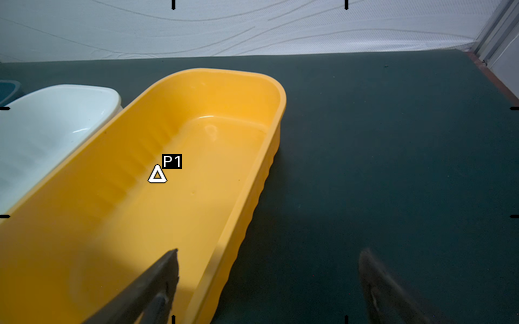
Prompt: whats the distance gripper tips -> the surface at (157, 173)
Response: The distance separating the surface at (157, 173) from the fingertips is 181 mm.

